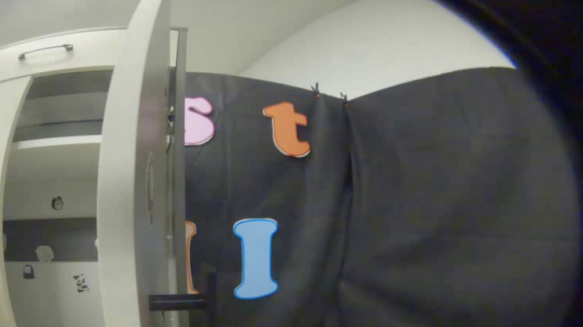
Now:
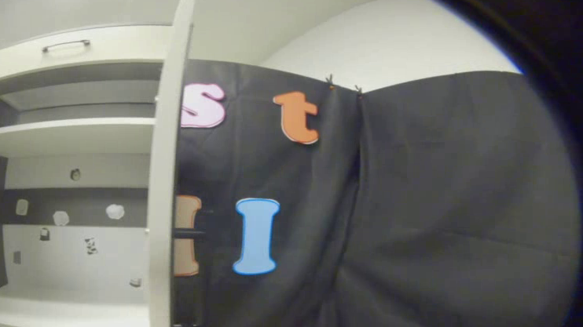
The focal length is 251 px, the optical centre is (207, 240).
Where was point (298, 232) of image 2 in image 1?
[297, 250]
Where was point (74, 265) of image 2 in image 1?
[64, 305]
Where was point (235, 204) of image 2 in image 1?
[232, 226]
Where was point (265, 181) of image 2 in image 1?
[261, 199]
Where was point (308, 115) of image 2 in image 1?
[298, 126]
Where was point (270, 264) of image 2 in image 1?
[272, 286]
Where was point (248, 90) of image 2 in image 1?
[236, 103]
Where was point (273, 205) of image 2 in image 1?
[271, 224]
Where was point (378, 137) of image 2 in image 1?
[369, 145]
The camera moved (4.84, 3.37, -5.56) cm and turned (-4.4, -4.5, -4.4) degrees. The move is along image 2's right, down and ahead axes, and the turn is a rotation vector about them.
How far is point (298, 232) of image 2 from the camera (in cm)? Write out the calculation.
In image 1: (297, 250)
Lens distortion: small
Corrected for the turn = (297, 250) rotated by (4.4, 4.5, 4.4) degrees = (319, 239)
Parallax in x = 319 − 298 = 21 px
Pixels from centre = 319 − 207 = 112 px
Depth = (focal length × move right − pixels from centre × move ahead) ÷ parallax = (251 × 4.84 − 112 × (-5.56)) ÷ 21 = (1214.84 − (-622.72)) ÷ 21 = 1837.56 ÷ 21 = 87.5 cm
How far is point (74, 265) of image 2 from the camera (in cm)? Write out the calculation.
In image 1: (64, 305)
Lens distortion: too large to triangulate
Estimated depth ≈ 59.5 cm
